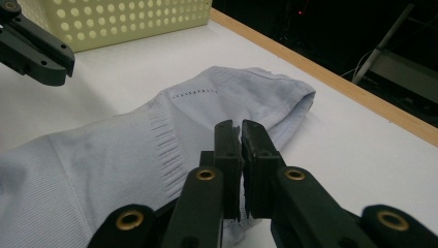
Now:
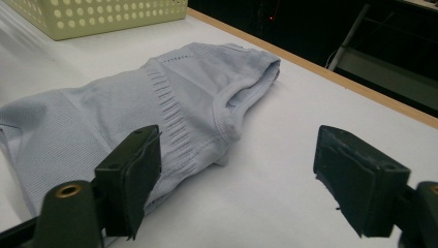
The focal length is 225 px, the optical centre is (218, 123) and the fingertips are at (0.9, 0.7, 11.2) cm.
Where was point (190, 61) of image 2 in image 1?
[207, 97]
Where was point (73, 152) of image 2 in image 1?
[49, 244]
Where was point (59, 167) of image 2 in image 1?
out of view
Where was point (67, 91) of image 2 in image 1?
[59, 139]
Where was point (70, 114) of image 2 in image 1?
[54, 183]
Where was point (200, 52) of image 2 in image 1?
[221, 79]
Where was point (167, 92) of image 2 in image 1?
[174, 156]
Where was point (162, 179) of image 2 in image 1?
out of view
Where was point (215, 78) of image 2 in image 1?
[235, 117]
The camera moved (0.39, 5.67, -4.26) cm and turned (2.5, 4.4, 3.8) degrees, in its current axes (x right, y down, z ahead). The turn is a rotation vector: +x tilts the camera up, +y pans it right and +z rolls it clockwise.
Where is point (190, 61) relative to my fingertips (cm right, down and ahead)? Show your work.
Same point in image 1: (207, 97)
Lens distortion: small
With the camera's turn undone = (207, 97) rotated by (-2.5, -4.4, -3.8) degrees = (188, 108)
Disparity in y = 108 - 61 = 47 px
Pixels from centre = 108 - 123 = -15 px
Depth = (focal length × move down - pixels from centre × move ahead) / disparity = (225 × 5.67 - (-15) × (-4.26)) / 47 = (1275.75 - 63.9) / 47 = 1211.85 / 47 = 25.8 cm
Right of the camera = (x - centre x) × depth / focal length = (190 - 218) × 25.8 / 225 = -3.2 cm
Down from the camera = (y - centre y) × depth / focal length = (61 - 123) × 25.8 / 225 = -7.1 cm
Offset = (right, down, depth) - fingertips = (-3.2, -7.1, 25.8) - (0.9, 0.7, 11.2) = (-4.1, -7.8, 14.6) cm
Would closing now pinch that exact spot? no
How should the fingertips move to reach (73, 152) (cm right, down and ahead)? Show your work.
Same point in image 1: (49, 244)
Lens distortion: small
With the camera's turn undone = (49, 244) rotated by (-2.5, -4.4, -3.8) degrees = (25, 278)
Disparity in y = 278 - 152 = 126 px
Pixels from centre = 278 - 123 = 155 px
Depth = (focal length × move down - pixels from centre × move ahead) / disparity = (225 × 5.67 - 155 × (-4.26)) / 126 = (1275.75 - (-660.3)) / 126 = 1936.05 / 126 = 15.4 cm
Right of the camera = (x - centre x) × depth / focal length = (73 - 218) × 15.4 / 225 = -9.9 cm
Down from the camera = (y - centre y) × depth / focal length = (152 - 123) × 15.4 / 225 = 2.0 cm
Offset = (right, down, depth) - fingertips = (-9.9, 2.0, 15.4) - (0.9, 0.7, 11.2) = (-10.8, 1.3, 4.2) cm
Would closing now pinch that exact spot? no
